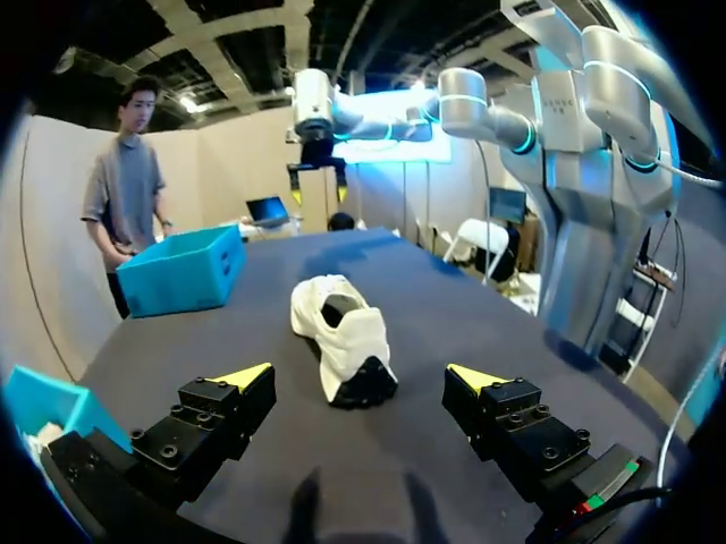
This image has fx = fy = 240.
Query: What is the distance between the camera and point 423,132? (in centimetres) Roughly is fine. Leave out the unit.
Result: 78
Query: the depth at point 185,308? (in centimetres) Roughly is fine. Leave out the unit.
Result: 46
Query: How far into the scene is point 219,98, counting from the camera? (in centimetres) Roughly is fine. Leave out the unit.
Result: 322
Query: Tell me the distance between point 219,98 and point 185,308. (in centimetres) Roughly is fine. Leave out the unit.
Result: 529
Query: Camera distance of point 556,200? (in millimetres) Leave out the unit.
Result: 497
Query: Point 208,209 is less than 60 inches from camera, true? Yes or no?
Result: No.
